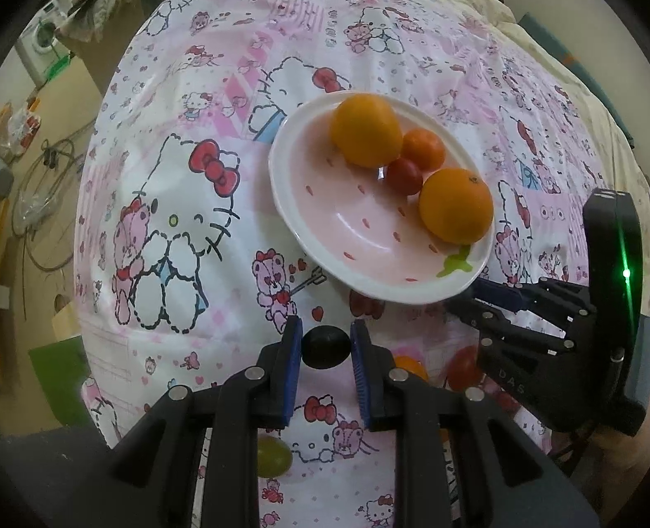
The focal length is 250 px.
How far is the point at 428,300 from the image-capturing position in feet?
0.52

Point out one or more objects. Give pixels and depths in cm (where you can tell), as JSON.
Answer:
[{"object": "small tangerine", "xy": [424, 149], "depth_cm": 19.0}, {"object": "small orange fruit", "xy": [410, 366]}, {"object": "dark oval grape", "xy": [325, 347], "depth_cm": 11.3}, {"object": "green grape", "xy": [274, 455], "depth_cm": 11.8}, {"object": "pink-and-white plate", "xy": [323, 244], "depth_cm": 16.5}, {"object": "red cherry tomato", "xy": [403, 175], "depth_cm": 18.8}]

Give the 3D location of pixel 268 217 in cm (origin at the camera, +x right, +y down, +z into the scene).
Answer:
(-3.9, -3.2, 16.8)

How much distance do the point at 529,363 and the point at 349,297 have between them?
12.5 centimetres

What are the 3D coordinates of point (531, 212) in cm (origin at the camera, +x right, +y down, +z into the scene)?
(25.6, -6.3, 23.4)

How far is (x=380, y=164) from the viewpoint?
0.18 m

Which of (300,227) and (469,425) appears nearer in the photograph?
(469,425)

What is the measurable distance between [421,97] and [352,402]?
12.37 inches

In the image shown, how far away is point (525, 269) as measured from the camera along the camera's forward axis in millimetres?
213

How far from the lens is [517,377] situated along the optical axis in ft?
0.30

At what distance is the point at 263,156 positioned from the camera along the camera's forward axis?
0.575 ft

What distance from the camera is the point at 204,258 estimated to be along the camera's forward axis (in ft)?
0.47

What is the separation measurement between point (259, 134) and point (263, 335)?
0.490 ft

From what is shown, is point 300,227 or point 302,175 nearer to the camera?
point 300,227

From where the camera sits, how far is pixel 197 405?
65 mm

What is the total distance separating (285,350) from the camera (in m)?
0.09

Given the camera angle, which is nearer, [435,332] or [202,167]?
[202,167]

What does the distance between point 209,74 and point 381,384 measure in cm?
26.4
